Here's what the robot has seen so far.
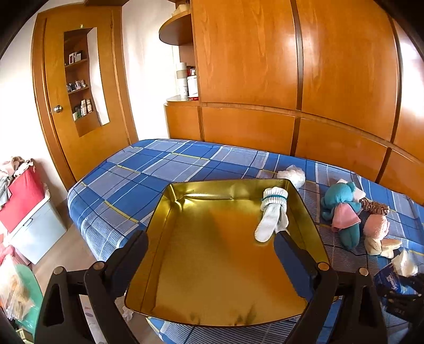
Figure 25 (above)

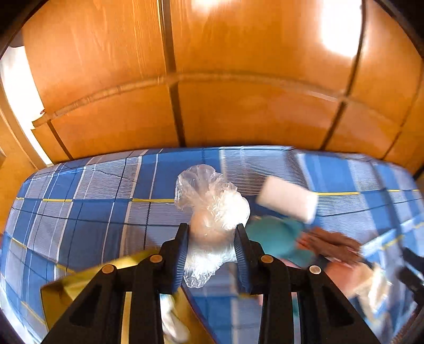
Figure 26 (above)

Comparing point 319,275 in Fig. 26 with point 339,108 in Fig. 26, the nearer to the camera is point 319,275 in Fig. 26.
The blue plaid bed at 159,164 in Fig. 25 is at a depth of 21.2 inches.
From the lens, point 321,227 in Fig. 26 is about 8.9 inches away.
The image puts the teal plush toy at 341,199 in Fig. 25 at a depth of 10.2 inches.
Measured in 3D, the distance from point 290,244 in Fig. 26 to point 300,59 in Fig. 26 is 11.7 inches.
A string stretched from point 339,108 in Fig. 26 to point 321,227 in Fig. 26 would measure 10.6 inches.
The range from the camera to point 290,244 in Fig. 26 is 6.2 inches.
